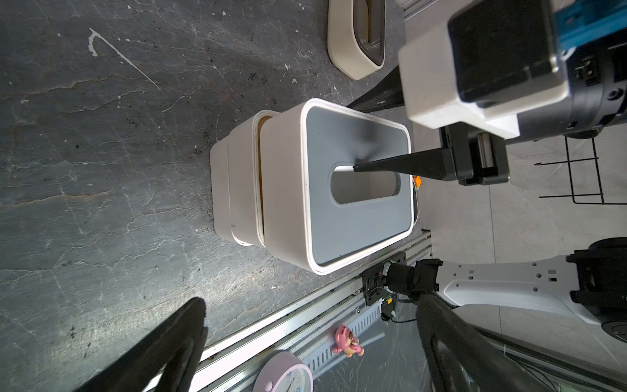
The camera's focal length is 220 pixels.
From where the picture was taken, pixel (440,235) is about 732 mm away.
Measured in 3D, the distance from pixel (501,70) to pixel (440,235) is 778 mm.
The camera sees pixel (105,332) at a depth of 207 mm.
